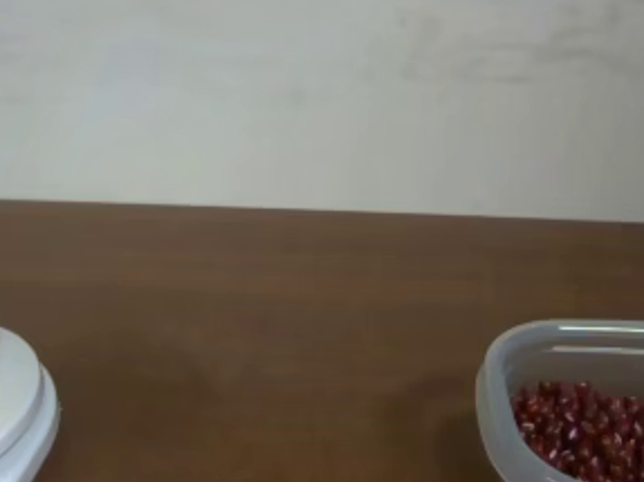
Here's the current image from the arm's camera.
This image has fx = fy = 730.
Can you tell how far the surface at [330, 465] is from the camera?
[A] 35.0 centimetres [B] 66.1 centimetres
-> [A] 35.0 centimetres
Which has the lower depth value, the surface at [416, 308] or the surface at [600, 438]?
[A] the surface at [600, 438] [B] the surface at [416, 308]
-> [A] the surface at [600, 438]
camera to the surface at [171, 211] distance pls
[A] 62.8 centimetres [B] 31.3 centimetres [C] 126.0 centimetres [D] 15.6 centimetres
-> [A] 62.8 centimetres
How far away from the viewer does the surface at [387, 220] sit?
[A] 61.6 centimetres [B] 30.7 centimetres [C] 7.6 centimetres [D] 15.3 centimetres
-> [A] 61.6 centimetres
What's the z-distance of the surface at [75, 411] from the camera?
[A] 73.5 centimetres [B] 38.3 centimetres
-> [B] 38.3 centimetres
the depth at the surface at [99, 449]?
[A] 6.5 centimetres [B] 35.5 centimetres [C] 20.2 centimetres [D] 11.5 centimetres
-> [B] 35.5 centimetres
